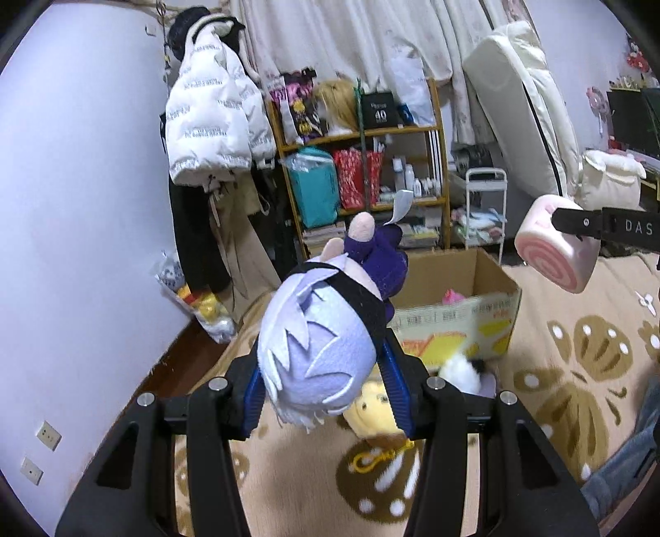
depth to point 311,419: 8.7 centimetres.
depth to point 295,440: 26.1 centimetres.
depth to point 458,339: 27.4 centimetres.
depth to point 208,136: 63.0 centimetres.
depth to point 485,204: 105.9 centimetres.
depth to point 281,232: 119.8 centimetres.
